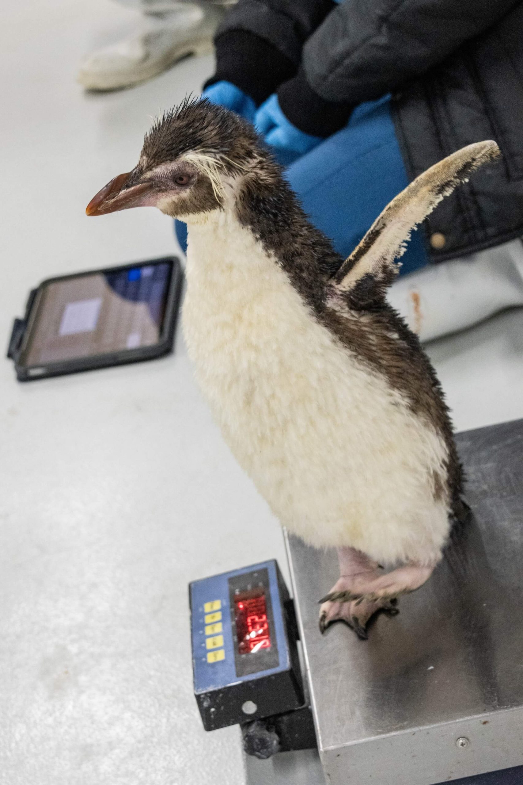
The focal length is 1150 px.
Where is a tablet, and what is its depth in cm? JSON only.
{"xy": [97, 319], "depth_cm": 178.1}
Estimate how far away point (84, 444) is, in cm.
157.5
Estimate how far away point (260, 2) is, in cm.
154.3
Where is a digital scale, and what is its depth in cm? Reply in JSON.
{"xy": [244, 646], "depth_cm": 99.1}
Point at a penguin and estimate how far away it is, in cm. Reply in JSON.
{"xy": [310, 354], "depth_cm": 86.6}
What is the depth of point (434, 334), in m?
1.480
